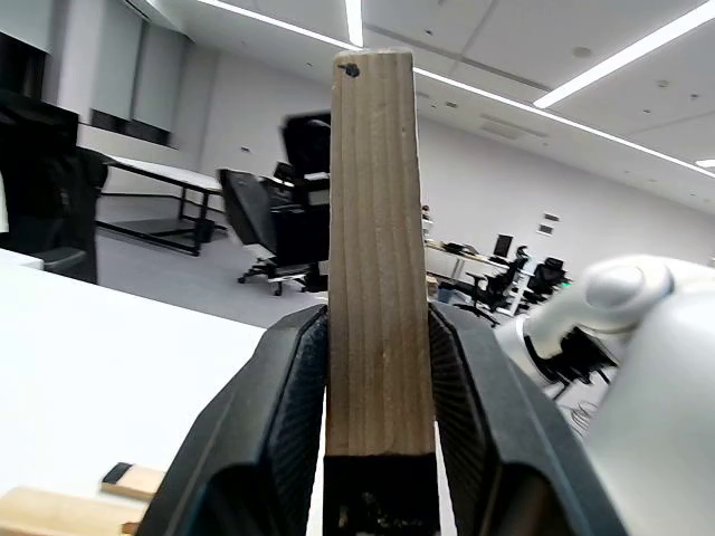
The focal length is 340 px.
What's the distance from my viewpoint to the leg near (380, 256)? Around 0.102 metres.
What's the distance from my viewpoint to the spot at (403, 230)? Around 0.103 metres.
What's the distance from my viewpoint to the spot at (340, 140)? Around 0.113 metres.
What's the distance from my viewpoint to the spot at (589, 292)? Around 0.307 metres.
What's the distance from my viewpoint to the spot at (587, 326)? Around 0.310 metres.
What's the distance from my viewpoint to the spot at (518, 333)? Around 0.353 metres.
